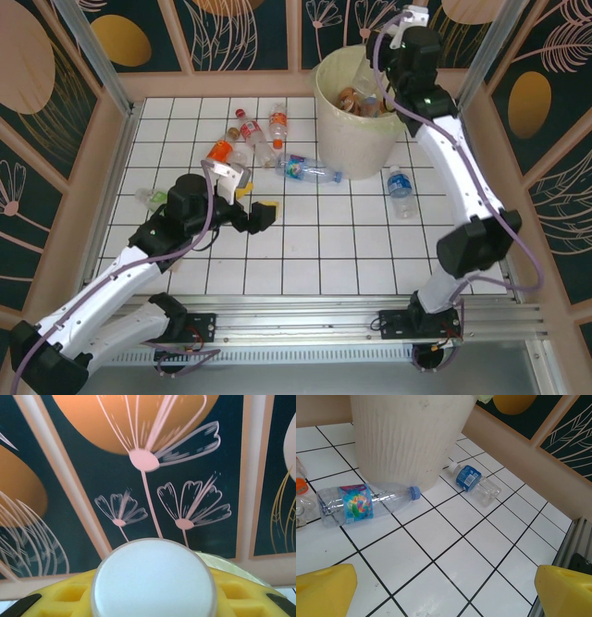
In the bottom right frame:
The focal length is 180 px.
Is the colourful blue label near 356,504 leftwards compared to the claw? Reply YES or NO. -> YES
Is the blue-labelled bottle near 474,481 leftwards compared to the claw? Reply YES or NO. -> NO
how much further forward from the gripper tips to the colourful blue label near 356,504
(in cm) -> It's 21.7 cm.
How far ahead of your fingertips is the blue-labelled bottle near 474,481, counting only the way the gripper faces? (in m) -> The blue-labelled bottle near 474,481: 0.404 m.
